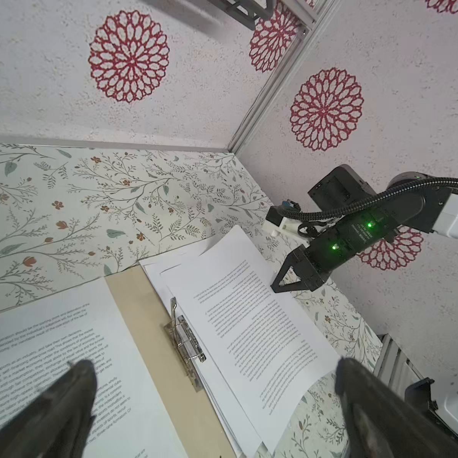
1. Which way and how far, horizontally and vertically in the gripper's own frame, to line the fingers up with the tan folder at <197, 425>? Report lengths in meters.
left: 0.029 m, then down: 0.286 m
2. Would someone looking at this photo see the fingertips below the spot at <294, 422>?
no
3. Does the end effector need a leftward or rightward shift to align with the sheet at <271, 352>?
right
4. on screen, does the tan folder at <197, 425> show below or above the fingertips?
below
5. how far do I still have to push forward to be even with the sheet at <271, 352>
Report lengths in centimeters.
26.5 cm
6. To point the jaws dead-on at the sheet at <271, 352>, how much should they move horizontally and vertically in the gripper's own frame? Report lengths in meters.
right: 0.097 m, then down: 0.320 m
